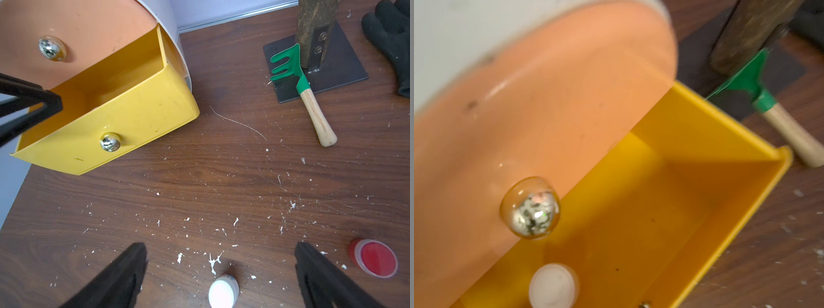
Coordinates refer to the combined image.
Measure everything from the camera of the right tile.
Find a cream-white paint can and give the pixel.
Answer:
[553,291]

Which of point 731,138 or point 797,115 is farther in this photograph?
point 797,115

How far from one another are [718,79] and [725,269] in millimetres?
241

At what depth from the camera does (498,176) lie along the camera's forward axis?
0.198 ft

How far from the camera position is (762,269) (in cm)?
28.7

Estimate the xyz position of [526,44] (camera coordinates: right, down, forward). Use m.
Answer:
(-0.020, -0.021, 0.049)

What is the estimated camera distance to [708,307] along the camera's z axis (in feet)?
0.865

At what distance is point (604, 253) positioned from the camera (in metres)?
0.185

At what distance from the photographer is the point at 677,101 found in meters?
0.159

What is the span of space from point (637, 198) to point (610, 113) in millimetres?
131

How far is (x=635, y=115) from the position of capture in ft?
0.334

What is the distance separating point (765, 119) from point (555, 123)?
36.2 cm

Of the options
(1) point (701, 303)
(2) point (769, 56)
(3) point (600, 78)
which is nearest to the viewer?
(3) point (600, 78)

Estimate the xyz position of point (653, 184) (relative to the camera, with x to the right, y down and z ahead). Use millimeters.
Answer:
(29, 27, 211)

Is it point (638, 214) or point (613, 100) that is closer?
point (613, 100)

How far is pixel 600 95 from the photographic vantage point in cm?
7.5

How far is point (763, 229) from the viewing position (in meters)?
0.305

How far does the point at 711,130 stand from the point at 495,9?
0.135 m
